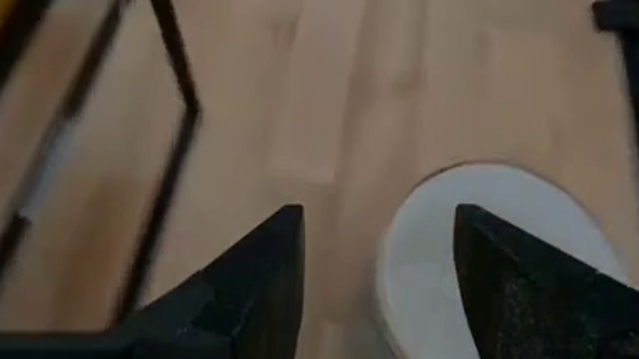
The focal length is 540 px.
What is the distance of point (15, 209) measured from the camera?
0.15 meters

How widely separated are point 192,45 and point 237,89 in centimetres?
4.6

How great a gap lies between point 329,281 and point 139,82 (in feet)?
0.57

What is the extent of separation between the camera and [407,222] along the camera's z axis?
7.78 inches

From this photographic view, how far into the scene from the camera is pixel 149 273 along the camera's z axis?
11.79 inches

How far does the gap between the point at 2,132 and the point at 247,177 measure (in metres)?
0.17

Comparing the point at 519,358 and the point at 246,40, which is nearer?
the point at 519,358

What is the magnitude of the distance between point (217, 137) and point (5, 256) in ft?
0.61

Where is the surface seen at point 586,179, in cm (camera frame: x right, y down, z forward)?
(17.3, 0.0, 34.5)

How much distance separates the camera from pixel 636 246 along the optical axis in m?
0.33

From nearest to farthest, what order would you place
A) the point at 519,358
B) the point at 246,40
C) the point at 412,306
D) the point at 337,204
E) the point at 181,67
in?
the point at 519,358 < the point at 412,306 < the point at 181,67 < the point at 337,204 < the point at 246,40

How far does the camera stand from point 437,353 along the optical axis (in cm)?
18.0

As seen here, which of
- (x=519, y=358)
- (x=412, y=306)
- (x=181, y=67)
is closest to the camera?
(x=519, y=358)

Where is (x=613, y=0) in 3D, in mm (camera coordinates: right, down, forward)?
(228, -138, 400)

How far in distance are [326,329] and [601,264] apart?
0.486 feet

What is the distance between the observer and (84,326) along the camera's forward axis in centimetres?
28.4

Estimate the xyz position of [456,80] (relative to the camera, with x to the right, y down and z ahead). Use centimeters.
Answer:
(9.4, -6.8, 36.6)

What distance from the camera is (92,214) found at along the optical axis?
30.8cm

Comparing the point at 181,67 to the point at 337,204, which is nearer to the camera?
the point at 181,67

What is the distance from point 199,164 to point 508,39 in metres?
0.24

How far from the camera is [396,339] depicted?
0.594ft

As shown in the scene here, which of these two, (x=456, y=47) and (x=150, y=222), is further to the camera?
(x=456, y=47)

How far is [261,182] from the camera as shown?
32.5 centimetres
